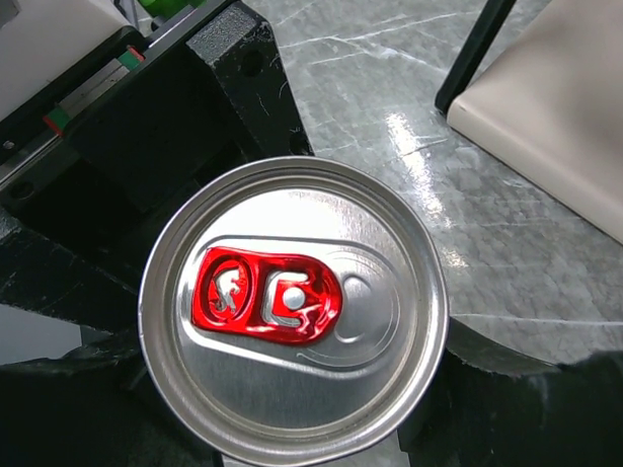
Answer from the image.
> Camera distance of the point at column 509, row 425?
5.1 cm
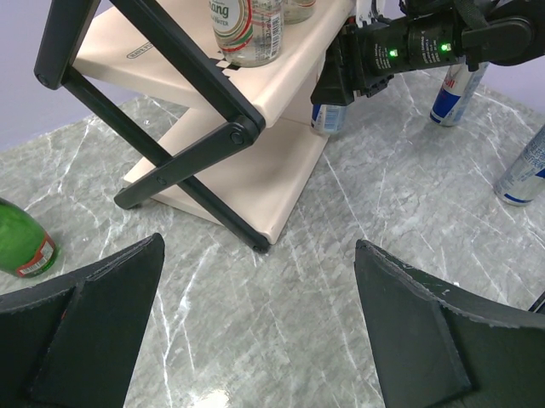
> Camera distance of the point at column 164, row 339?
38.4 cm
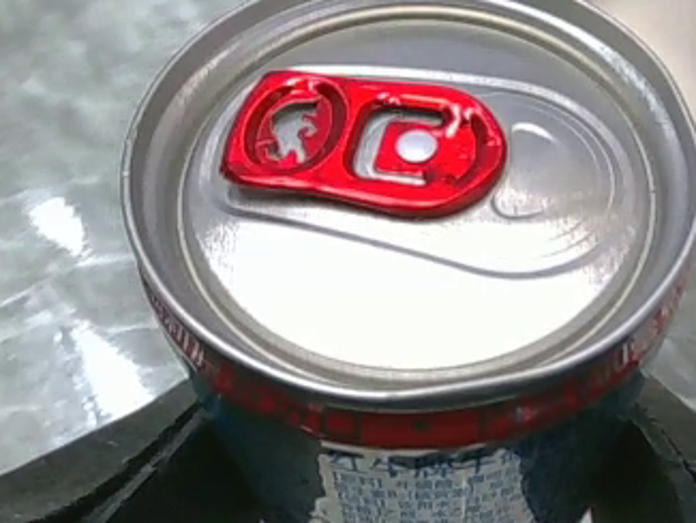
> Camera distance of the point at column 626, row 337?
7.2 cm
